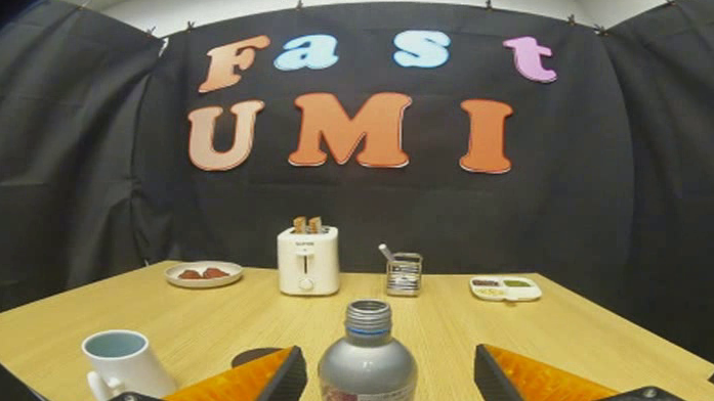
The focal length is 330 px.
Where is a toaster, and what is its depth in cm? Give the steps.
Location: (308, 260)
Endpoints: (277, 262), (338, 259)
Apparent size = √((338 - 277)² + (262 - 259)²) = 61 px
Physical size ≈ 13.9 cm
Depth = focal length · physical size / apparent size = 330 · 13.9 / 61 = 75.2 cm
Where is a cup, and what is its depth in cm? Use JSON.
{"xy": [123, 363], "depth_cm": 20.2}
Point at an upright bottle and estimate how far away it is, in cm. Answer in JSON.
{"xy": [367, 381], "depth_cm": 19.9}
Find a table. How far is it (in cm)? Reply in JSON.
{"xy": [453, 336], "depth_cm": 52.1}
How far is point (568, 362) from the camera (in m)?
0.382
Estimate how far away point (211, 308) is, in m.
0.611
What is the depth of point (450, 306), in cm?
67.4
